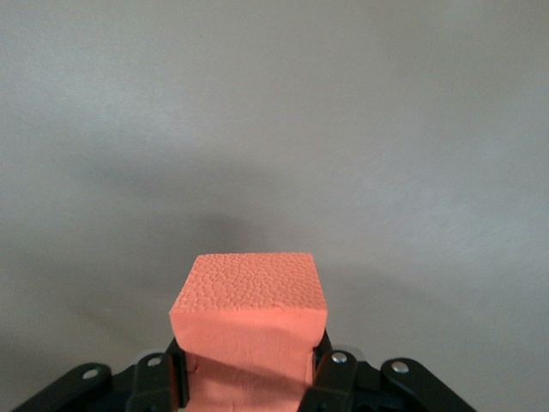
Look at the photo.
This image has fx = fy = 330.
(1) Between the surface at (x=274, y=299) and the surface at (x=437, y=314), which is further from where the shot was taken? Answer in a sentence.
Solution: Between the surface at (x=437, y=314) and the surface at (x=274, y=299), the greater distance from the camera belongs to the surface at (x=437, y=314).
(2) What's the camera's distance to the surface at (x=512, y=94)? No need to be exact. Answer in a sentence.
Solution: From the lens, the surface at (x=512, y=94) is about 248 millimeters away.
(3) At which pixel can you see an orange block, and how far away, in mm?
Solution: (x=249, y=313), 128 millimeters
